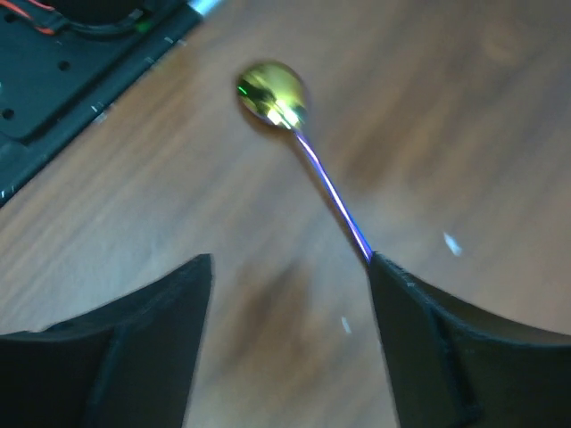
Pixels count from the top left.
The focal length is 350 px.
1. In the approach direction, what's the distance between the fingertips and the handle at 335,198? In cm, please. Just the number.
6.7
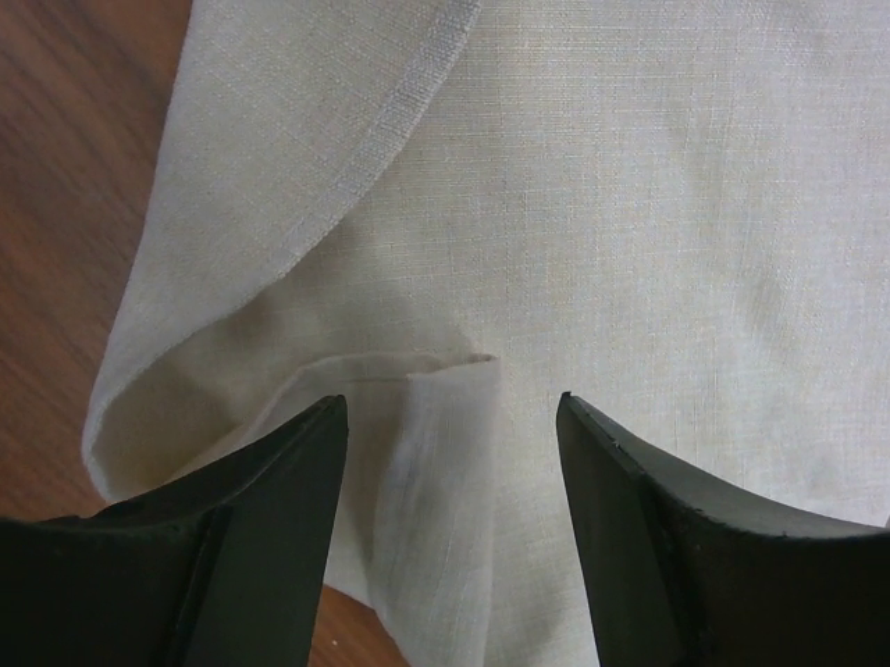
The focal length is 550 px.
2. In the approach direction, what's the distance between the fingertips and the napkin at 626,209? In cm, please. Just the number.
8.3
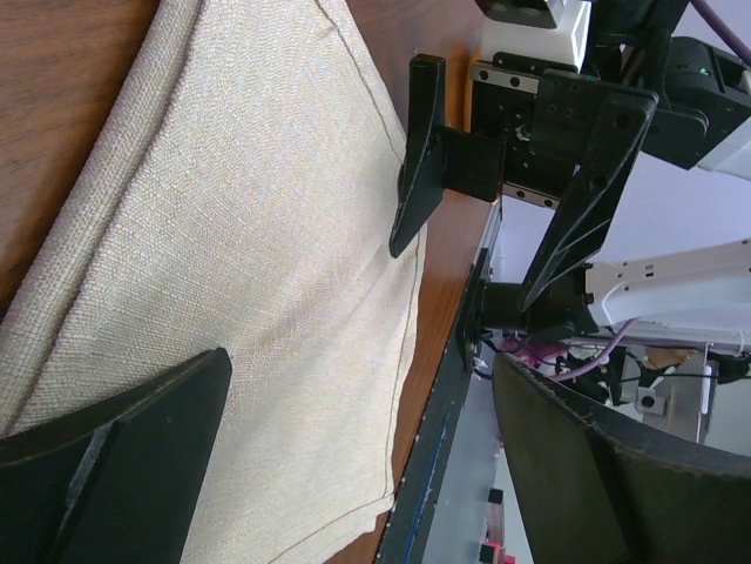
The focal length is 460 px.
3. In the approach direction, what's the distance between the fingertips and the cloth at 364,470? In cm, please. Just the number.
2.0
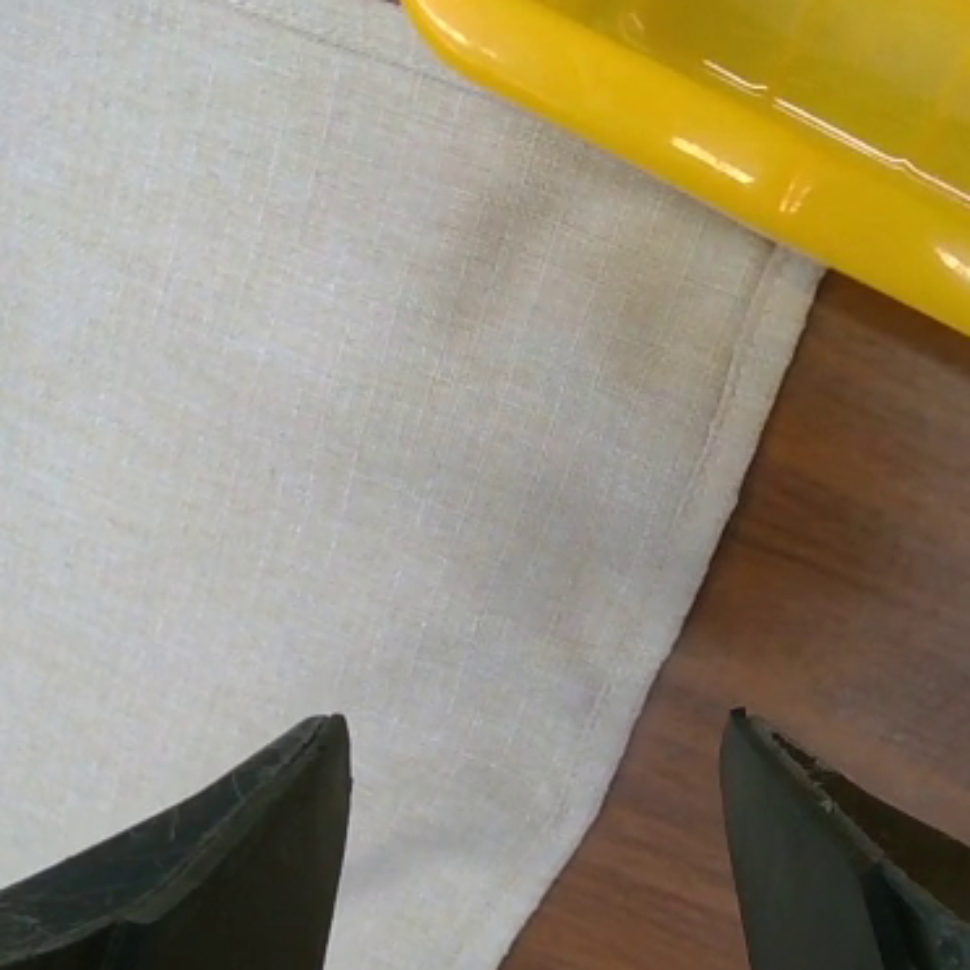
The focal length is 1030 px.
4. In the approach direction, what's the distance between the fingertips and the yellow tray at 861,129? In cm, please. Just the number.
9.5
